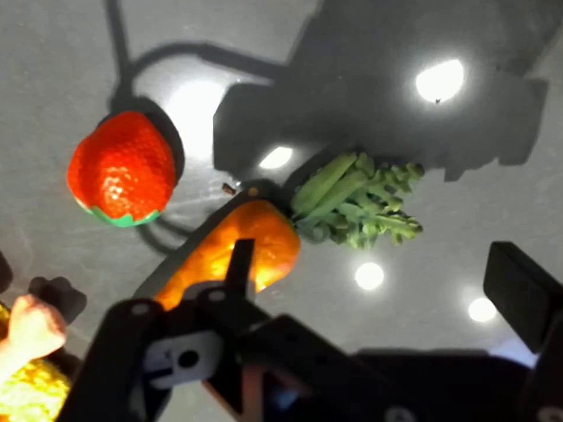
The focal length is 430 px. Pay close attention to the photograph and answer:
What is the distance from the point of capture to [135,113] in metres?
0.19

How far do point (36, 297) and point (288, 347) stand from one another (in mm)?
214

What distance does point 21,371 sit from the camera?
0.783 ft

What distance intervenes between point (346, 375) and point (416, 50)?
17.4cm

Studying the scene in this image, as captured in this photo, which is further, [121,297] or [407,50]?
[121,297]

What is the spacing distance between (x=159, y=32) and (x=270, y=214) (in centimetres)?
9.7

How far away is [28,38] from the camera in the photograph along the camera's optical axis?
0.644ft

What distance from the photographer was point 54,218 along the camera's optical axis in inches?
9.08

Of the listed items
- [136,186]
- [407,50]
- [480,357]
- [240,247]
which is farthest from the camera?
[407,50]

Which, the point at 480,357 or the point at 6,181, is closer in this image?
the point at 480,357

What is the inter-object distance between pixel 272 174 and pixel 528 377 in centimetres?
16.3

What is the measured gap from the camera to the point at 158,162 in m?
0.19

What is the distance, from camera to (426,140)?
22.3 cm

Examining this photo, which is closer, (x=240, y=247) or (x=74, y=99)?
(x=240, y=247)

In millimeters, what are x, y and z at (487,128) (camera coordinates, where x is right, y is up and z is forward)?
(108, 43, 222)

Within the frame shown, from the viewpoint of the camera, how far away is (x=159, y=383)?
0.357 feet

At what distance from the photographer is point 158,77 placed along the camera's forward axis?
0.20 metres

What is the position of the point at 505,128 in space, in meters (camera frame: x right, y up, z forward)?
(0.117, 0.044, 0.222)

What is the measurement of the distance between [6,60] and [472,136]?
228 mm

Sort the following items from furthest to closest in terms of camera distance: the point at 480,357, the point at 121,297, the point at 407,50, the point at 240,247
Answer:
the point at 121,297, the point at 407,50, the point at 240,247, the point at 480,357

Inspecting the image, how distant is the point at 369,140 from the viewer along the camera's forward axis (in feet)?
0.73

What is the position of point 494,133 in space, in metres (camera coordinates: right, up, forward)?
(0.112, 0.041, 0.223)

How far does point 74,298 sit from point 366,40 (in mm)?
211
